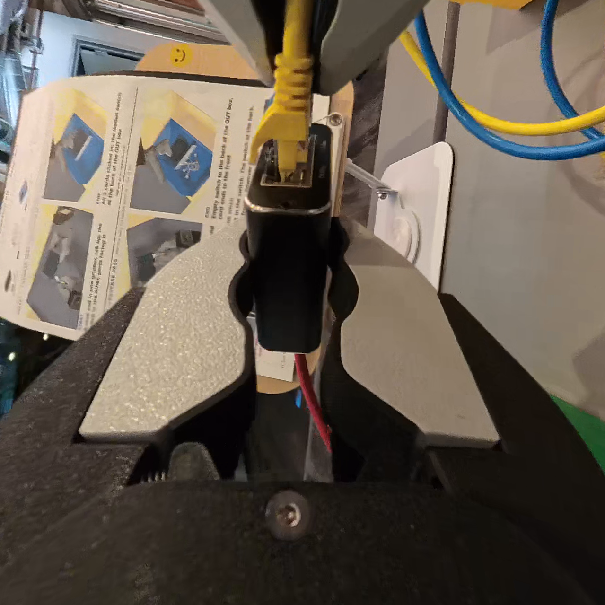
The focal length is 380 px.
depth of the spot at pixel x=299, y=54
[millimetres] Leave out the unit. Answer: 76
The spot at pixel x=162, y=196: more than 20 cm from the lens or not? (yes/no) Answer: yes
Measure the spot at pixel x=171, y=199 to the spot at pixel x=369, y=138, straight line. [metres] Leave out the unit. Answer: 2.258
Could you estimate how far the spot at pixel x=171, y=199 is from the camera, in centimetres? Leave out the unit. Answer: 37.2
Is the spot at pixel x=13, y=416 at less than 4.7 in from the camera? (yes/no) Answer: yes
